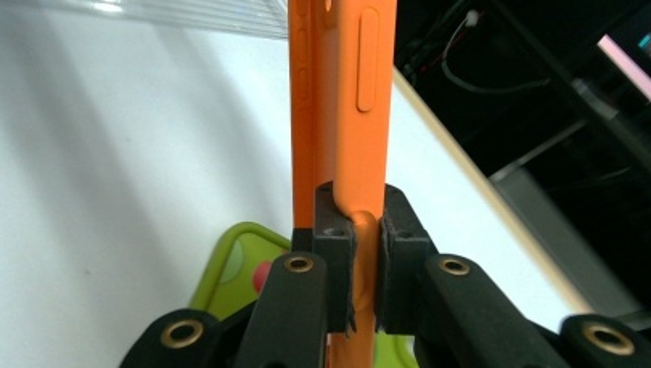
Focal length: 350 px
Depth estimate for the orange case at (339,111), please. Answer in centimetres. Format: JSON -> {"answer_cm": 7}
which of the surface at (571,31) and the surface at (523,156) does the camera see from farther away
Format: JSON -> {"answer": "surface at (523,156)"}
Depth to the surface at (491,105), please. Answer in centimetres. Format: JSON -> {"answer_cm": 135}
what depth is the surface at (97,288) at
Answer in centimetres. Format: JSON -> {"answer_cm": 14}
